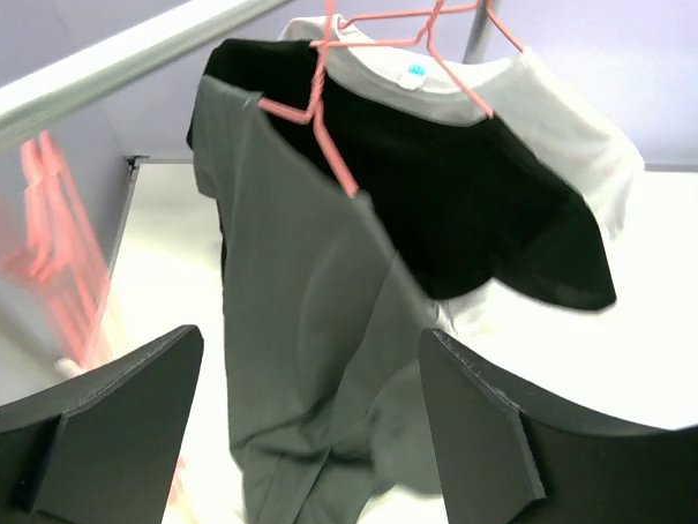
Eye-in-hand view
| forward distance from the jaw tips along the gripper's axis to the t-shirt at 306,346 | 15.4 cm |
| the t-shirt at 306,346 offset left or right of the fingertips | 1.3 cm to the left |
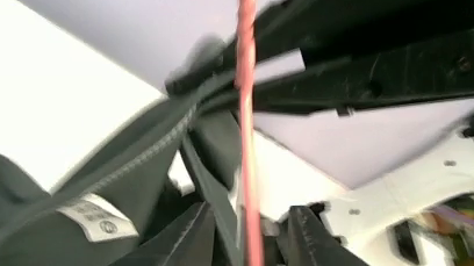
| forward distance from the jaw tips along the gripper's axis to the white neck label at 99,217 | 1.7 cm |
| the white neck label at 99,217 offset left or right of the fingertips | 6.2 cm to the left |
